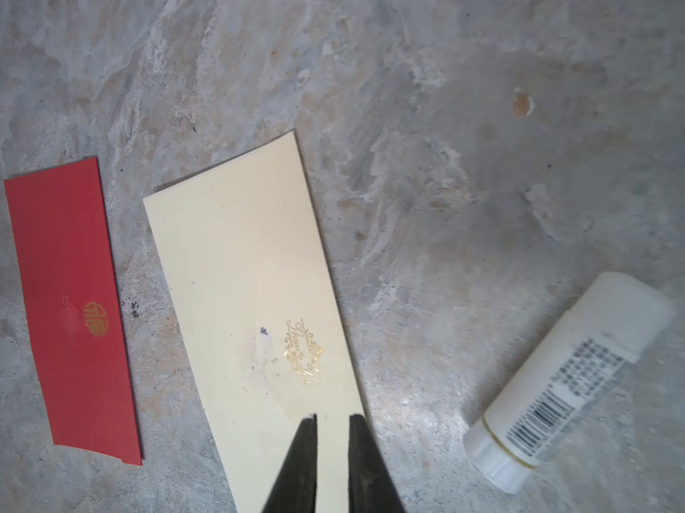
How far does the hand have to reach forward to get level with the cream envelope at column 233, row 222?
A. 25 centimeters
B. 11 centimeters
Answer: B
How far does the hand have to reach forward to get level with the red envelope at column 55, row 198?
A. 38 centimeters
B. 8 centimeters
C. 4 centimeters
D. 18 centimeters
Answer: D
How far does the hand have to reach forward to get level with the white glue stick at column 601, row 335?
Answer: 3 centimeters
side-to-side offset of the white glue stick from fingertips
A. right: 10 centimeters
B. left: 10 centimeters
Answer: A
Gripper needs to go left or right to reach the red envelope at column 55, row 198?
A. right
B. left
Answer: B
